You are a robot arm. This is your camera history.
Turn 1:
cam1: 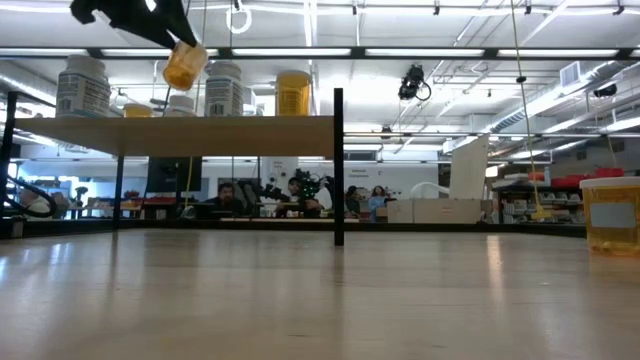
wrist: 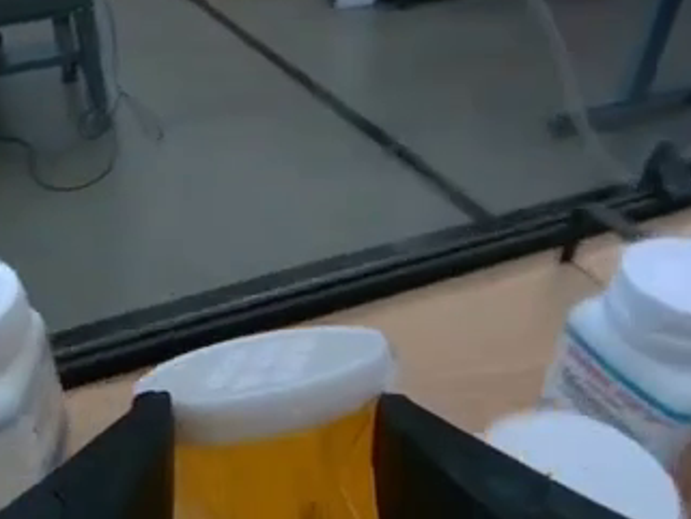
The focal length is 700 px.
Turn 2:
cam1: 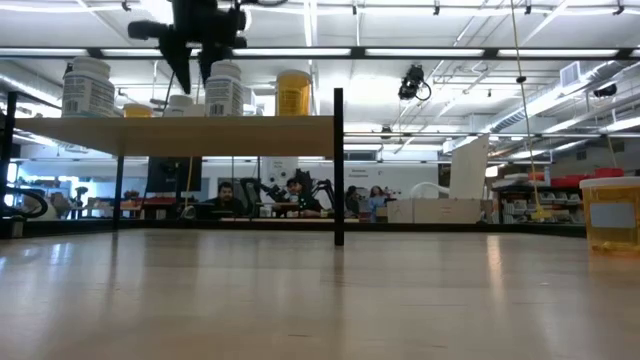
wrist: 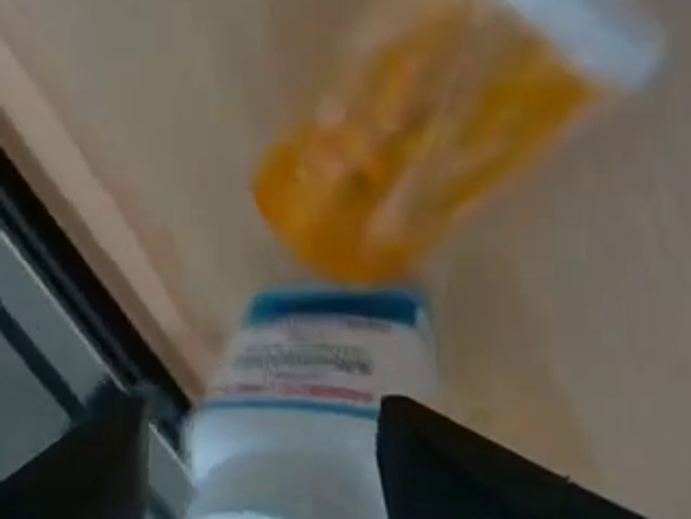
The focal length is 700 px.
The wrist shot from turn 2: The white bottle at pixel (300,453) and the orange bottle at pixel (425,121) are 7 cm apart.
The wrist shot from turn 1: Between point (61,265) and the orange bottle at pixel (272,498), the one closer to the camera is the orange bottle at pixel (272,498).
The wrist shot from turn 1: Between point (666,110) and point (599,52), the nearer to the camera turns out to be point (666,110).
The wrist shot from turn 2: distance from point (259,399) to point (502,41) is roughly 8 cm
